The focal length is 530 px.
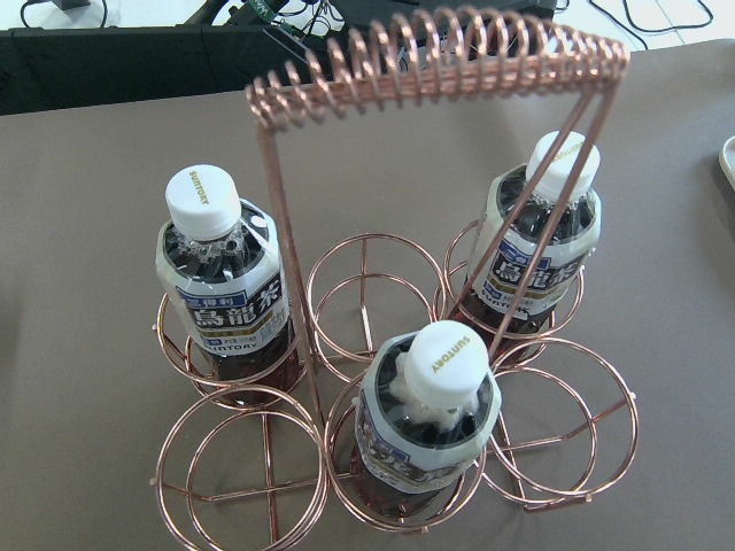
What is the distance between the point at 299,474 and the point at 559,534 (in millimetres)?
186

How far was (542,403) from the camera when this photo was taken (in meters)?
0.411

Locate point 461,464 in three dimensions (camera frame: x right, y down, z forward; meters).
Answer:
(0.040, 0.080, 0.231)

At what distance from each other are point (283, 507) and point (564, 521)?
197 millimetres

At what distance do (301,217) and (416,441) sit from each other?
30.1 cm

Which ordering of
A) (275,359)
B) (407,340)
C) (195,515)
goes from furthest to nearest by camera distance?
1. (195,515)
2. (275,359)
3. (407,340)

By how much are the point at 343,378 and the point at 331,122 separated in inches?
10.61

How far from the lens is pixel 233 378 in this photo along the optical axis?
1.115 feet

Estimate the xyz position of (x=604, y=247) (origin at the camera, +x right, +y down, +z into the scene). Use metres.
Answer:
(0.212, -0.028, 0.478)

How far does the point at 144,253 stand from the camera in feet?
1.511

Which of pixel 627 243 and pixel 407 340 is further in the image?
pixel 627 243

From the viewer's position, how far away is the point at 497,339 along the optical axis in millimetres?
314

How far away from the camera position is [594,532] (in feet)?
1.214

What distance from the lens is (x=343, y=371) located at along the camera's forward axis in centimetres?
41.8

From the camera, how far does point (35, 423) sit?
391 millimetres

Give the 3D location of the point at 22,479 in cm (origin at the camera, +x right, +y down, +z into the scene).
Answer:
(-24.3, 14.1, 37.3)

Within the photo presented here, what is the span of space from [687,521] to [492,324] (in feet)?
0.658

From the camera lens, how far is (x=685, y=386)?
42.1 centimetres

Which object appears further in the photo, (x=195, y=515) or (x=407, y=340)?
(x=195, y=515)

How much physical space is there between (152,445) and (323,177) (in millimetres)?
272

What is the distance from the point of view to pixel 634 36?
2.523 feet

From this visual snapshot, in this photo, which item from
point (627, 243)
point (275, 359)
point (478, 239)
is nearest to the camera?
point (478, 239)

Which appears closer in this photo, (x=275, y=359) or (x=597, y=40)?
(x=597, y=40)
